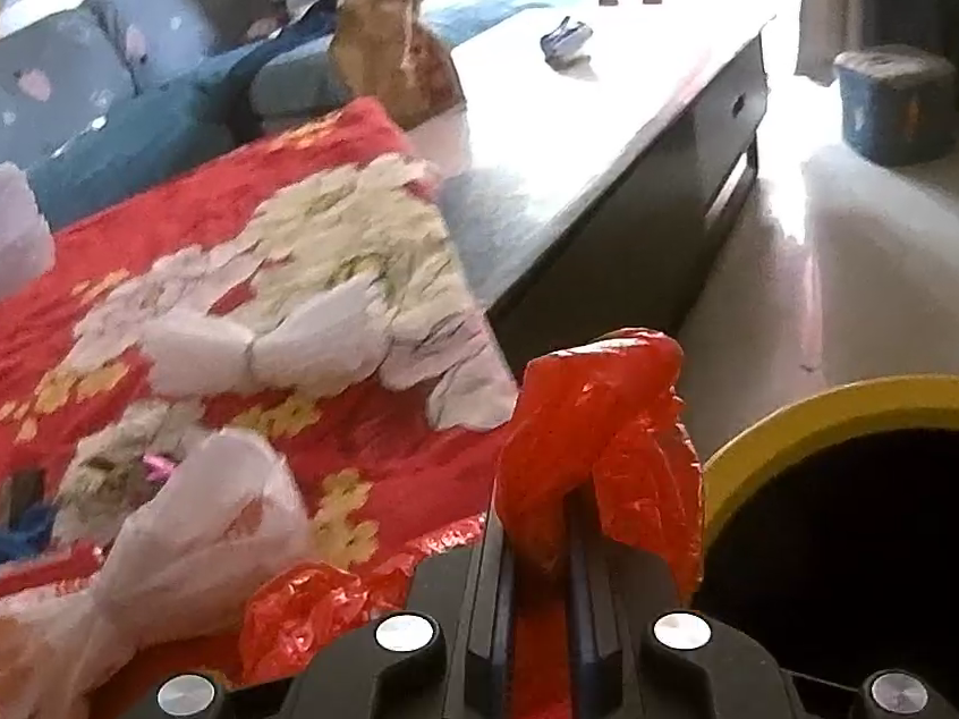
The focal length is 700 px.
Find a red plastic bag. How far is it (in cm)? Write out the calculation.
Pixel: (597, 413)
Edge pixels: (501, 463), (699, 463)
Apparent span = 699 - 501 = 198 px
Actual span ~ 3.2 cm
Depth = focal length * actual span / apparent span = 700 * 3.2 / 198 = 11.3 cm
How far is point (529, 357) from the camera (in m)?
0.719
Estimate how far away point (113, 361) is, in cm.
39.6
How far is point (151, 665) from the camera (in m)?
0.208
